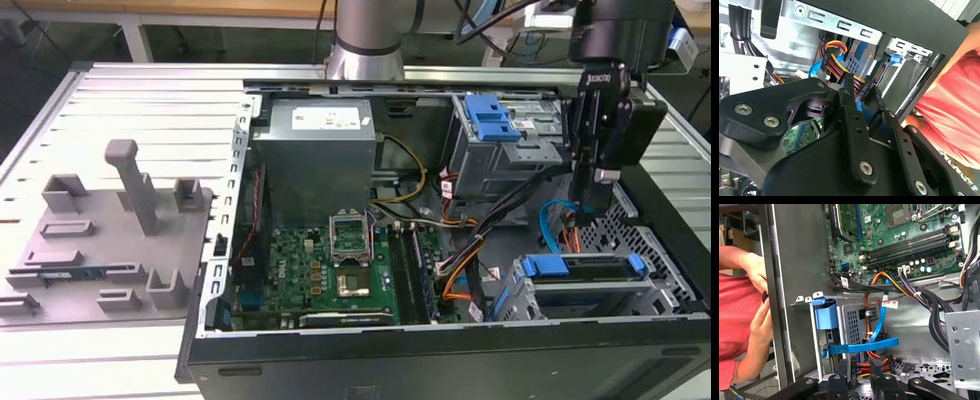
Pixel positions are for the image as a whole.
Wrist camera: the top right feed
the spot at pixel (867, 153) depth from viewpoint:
7.1 cm
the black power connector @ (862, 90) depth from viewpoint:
15.3 cm
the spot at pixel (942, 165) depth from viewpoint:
8.9 cm
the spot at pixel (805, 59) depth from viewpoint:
30.8 cm
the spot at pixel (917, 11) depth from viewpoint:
13.8 cm
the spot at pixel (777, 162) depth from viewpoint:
6.1 cm
